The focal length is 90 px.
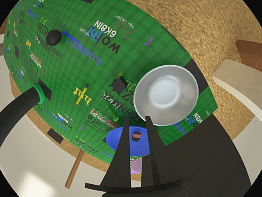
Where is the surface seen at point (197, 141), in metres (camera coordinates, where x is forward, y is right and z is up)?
(0.388, 0.371, -0.238)

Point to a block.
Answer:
[119, 84]

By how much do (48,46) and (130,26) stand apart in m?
0.243

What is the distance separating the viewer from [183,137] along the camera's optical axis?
1.581 ft

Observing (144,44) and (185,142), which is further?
(185,142)

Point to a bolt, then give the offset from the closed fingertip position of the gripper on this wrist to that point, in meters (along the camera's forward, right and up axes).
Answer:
(111,111), offset (0.096, -0.060, -0.006)

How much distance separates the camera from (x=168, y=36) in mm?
143

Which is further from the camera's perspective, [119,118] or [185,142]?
[185,142]

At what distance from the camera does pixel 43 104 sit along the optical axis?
0.275m

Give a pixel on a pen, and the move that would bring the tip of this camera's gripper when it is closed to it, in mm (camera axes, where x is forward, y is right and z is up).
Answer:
(82, 94), offset (83, -135, 39)

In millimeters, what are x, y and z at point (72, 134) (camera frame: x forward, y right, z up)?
(335, -261, -160)

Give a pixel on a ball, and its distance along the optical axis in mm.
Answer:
(53, 37), 122 mm

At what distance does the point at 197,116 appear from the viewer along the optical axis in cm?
22.6

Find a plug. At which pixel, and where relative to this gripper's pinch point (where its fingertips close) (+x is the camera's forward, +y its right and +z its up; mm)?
(136,136), offset (124, 7, -85)

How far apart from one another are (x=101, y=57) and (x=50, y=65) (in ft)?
0.585

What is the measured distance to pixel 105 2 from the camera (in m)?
0.113

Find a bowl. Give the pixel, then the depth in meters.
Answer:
(166, 95), 0.200 meters

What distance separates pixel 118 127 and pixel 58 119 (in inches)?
11.36

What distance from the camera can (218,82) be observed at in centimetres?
88.7

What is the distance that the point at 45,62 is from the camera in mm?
185

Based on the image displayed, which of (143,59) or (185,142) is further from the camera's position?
(185,142)

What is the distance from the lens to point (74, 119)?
28.1 cm

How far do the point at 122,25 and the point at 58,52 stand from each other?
7.17 inches
